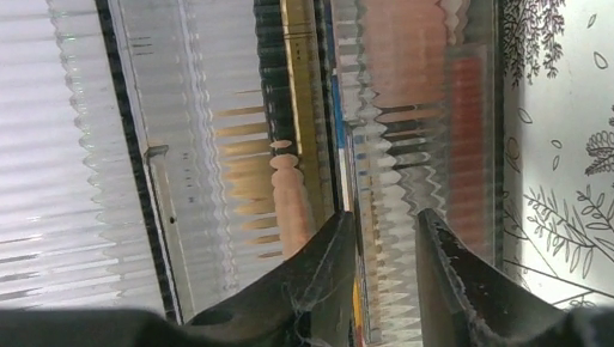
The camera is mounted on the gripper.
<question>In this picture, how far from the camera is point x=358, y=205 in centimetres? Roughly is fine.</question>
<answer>15 cm</answer>
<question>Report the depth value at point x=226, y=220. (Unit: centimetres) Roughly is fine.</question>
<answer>15 cm</answer>
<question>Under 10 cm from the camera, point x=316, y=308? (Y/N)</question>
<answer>Y</answer>
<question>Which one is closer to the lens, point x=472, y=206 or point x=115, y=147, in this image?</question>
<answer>point x=115, y=147</answer>
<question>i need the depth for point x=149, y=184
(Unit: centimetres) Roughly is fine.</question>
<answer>14 cm</answer>
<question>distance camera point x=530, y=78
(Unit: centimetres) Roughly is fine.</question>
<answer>14 cm</answer>
